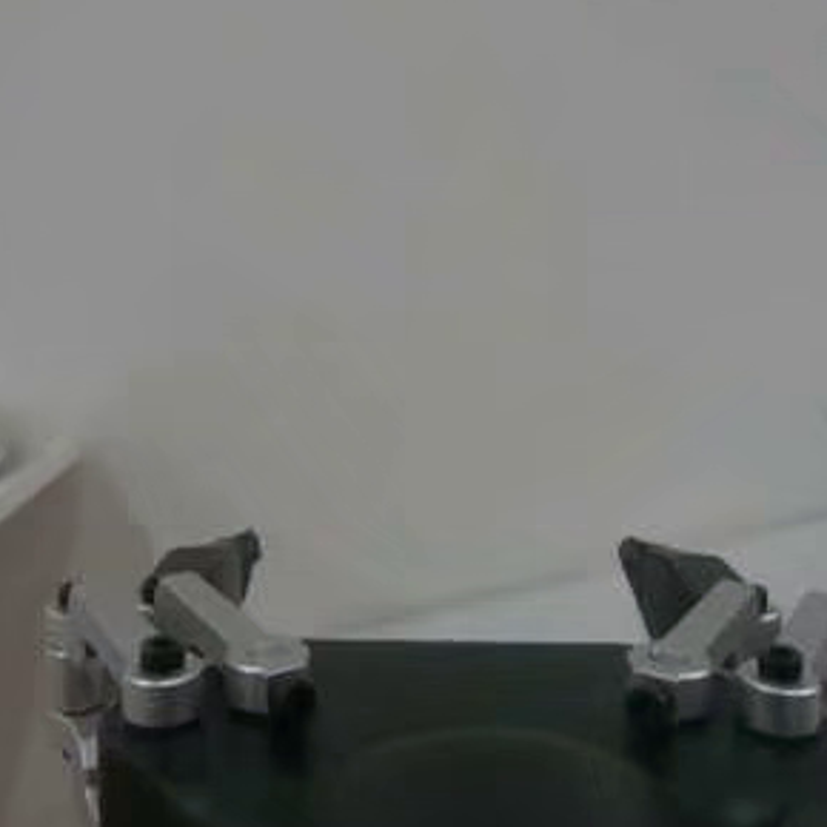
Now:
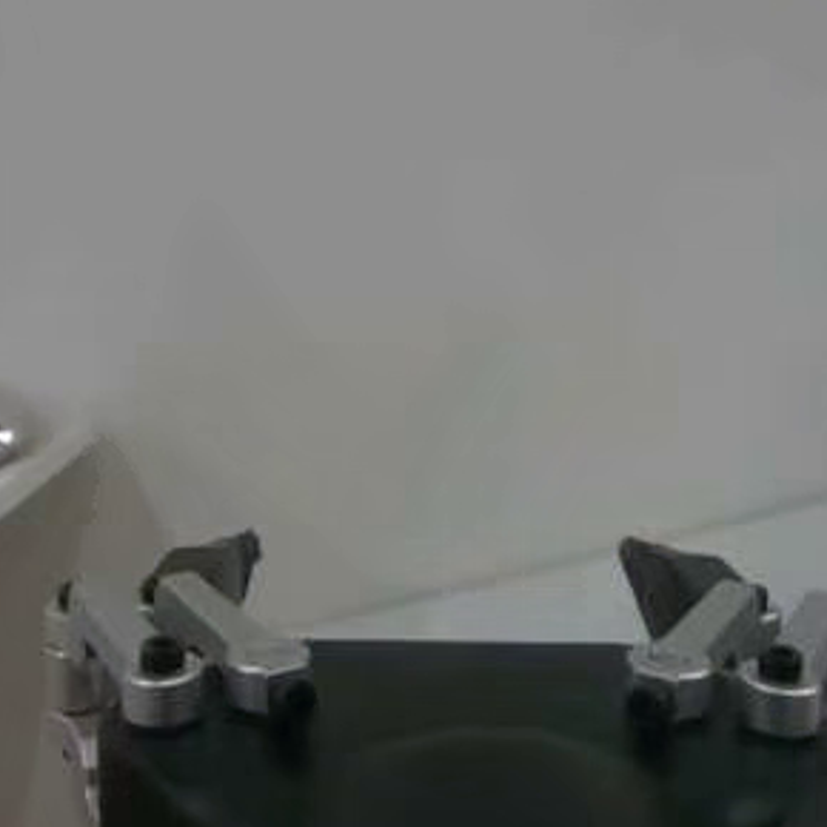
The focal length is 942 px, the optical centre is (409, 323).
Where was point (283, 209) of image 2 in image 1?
[271, 226]
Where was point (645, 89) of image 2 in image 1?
[634, 108]
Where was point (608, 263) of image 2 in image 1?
[597, 281]
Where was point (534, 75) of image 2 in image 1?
[523, 93]
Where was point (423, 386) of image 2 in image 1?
[411, 404]
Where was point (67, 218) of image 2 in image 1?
[52, 233]
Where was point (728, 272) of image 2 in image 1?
[717, 290]
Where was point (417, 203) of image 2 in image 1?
[406, 221]
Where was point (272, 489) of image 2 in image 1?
[258, 507]
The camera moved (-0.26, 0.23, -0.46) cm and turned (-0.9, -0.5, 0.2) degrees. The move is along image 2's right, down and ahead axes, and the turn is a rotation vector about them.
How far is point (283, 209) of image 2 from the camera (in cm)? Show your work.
In image 1: (271, 226)
Lens distortion: small
Without the rotation = (271, 226) rotated by (0.9, 0.5, -0.2) degrees = (279, 212)
Parallax in x = 279 - 283 = -4 px, too small to triangulate
Estimated depth ≈ 67.5 cm
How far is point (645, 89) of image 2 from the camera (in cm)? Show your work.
In image 1: (634, 108)
Lens distortion: small
Without the rotation = (634, 108) rotated by (0.9, 0.5, -0.2) degrees = (643, 91)
Parallax in x = 643 - 645 = -2 px, too small to triangulate
Estimated depth ≈ 64.1 cm
